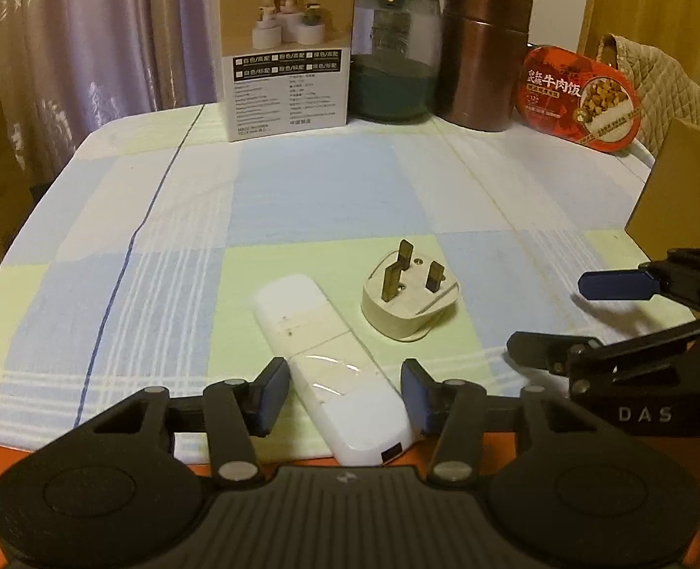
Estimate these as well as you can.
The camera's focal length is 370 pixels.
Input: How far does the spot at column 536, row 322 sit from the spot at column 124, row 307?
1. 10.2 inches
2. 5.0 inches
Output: 1
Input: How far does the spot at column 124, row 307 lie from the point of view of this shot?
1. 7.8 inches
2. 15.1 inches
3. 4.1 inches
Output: 1
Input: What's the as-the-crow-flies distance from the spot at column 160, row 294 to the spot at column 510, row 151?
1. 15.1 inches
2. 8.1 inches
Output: 1
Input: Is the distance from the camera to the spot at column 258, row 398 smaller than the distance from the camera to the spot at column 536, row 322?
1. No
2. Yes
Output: 2
